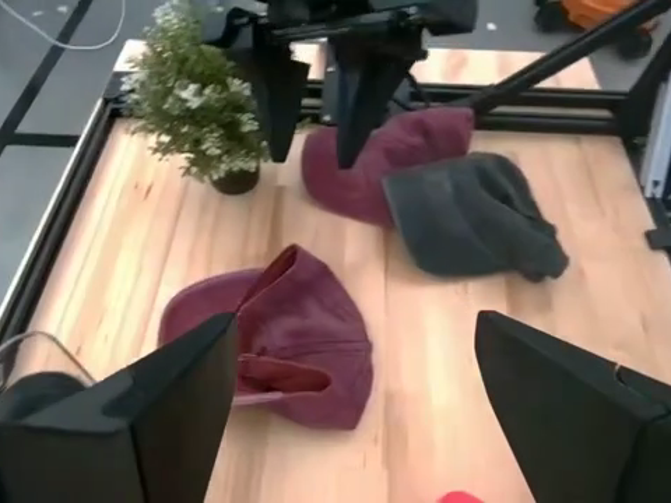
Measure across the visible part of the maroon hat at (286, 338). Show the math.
Physical size: about 20.5 cm
Opposite edges: (209, 278), (366, 401)
Apparent size = sqrt((366 - 209)^2 + (401 - 278)^2) = 199 px
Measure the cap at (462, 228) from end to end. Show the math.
Physical size: about 16.1 cm
Opposite edges: (406, 243), (538, 208)
Apparent size = sqrt((538 - 406)^2 + (243 - 208)^2) = 137 px
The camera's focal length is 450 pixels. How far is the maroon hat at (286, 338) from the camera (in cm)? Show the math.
Distance from the camera = focal length * physical size / apparent size = 450 * 20.5 / 199 = 46.4 cm
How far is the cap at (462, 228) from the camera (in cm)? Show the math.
Distance from the camera = focal length * physical size / apparent size = 450 * 16.1 / 137 = 52.9 cm
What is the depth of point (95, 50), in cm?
217.6
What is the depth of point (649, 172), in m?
0.58
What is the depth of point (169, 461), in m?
0.07
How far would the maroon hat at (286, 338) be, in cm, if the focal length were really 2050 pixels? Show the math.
Distance from the camera = focal length * physical size / apparent size = 2050 * 20.5 / 199 = 211.2 cm
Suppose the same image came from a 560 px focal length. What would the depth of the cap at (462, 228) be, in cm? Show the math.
Distance from the camera = focal length * physical size / apparent size = 560 * 16.1 / 137 = 65.8 cm
